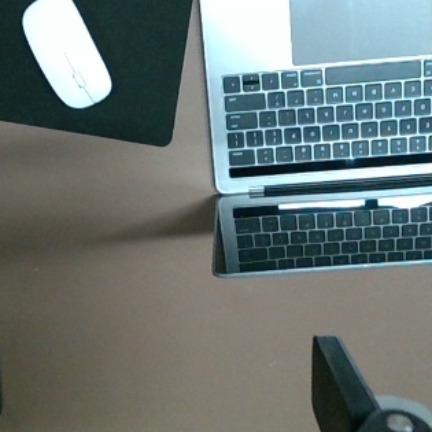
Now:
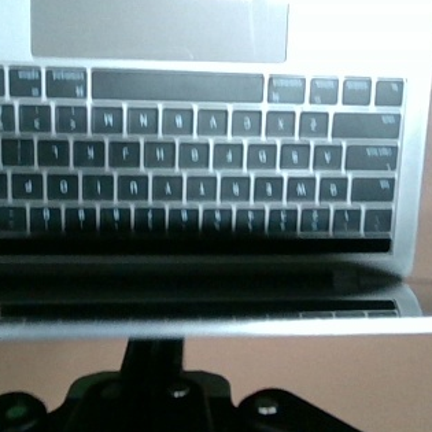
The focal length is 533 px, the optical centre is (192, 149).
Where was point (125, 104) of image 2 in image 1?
[344, 85]
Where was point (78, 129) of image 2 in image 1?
[319, 102]
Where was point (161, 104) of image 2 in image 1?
[363, 83]
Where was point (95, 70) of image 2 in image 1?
[326, 69]
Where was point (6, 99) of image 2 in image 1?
[280, 89]
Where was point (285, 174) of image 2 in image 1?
out of view
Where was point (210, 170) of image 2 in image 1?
[393, 117]
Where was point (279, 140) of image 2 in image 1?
[431, 96]
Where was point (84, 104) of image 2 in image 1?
[321, 88]
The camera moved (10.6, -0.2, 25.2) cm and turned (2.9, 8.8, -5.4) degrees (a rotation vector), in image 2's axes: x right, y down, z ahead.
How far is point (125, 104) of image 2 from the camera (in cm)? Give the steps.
Match in image 1: (344, 85)
Lens distortion: small
Without the rotation = (344, 85) rotated by (-2.9, -8.8, 5.4) degrees = (262, 124)
Shift in x = 262 − 125 = 137 px
Pixels from centre = 262 − 192 = 70 px
Depth = (focal length × move right − pixels from centre × move ahead) ÷ shift = (533 × 10.6 − 70 × 25.2) ÷ 137 = (5649.8 − 1764) ÷ 137 = 3885.8 ÷ 137 = 28.4 cm
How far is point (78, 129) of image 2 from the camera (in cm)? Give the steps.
Match in image 1: (319, 102)
Lens distortion: small
Without the rotation = (319, 102) rotated by (-2.9, -8.8, 5.4) degrees = (237, 138)
Shift in x = 237 − 78 = 159 px
Pixels from centre = 237 − 192 = 45 px
Depth = (focal length × move right − pixels from centre × move ahead) ÷ shift = (533 × 10.6 − 45 × 25.2) ÷ 159 = (5649.8 − 1134) ÷ 159 = 4515.8 ÷ 159 = 28.4 cm
